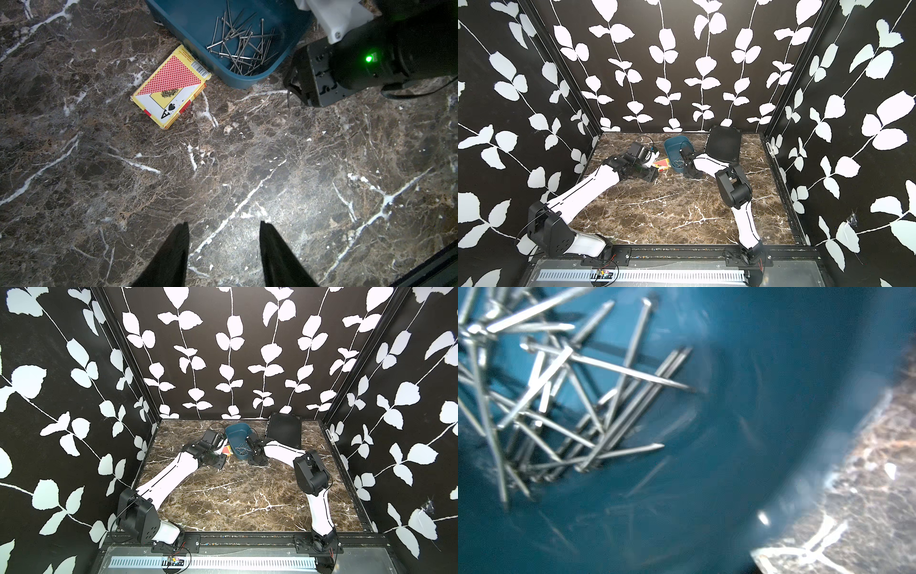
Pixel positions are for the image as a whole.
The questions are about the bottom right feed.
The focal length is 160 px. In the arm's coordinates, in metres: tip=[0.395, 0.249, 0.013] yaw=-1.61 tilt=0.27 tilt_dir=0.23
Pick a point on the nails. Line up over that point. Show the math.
Nails: at (557, 386)
Spot straight below the gripper: (685, 525)
Gap right in the picture ~ -0.066 m
Gap up in the picture ~ 0.073 m
Picture right, in the arm's axes = (cos(yaw), sin(yaw)) = (cos(-1.61), sin(-1.61)) = (-0.039, -0.999)
Picture up, in the arm's axes = (-sin(yaw), cos(yaw)) = (0.999, -0.039)
Move = gap right * picture right + gap up * picture up = -0.066 * (-0.039, -0.999) + 0.073 * (0.999, -0.039) = (0.076, 0.063) m
Goal = tip + move = (0.395, 0.249) + (0.076, 0.063) = (0.471, 0.312) m
Length of the move = sqrt(0.076**2 + 0.063**2) = 0.099 m
Already lined up (within 0.02 m)? 0.099 >= 0.02, so no
